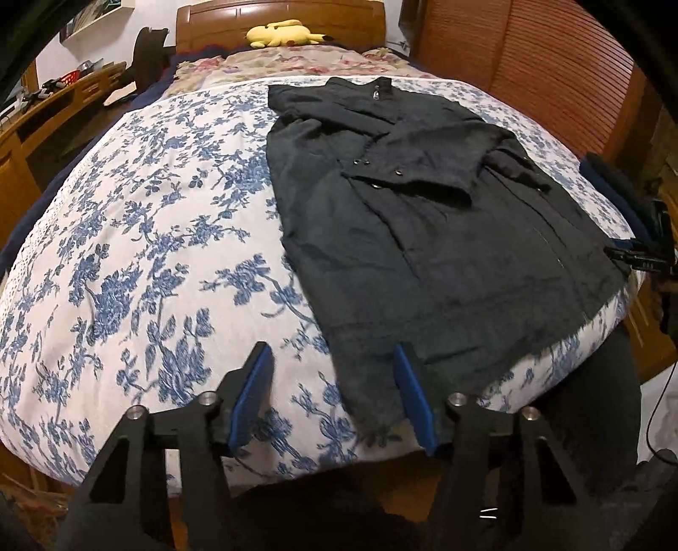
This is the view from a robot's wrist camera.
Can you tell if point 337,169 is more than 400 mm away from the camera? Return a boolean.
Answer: false
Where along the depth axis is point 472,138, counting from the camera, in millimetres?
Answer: The camera is 345 mm from point 472,138.
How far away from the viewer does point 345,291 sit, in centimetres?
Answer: Approximately 15.4 cm.
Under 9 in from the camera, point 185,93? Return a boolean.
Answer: false
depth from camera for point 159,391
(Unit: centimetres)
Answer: Point 159,391 sits about 11.2 cm away.
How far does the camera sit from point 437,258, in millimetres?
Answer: About 174 mm.
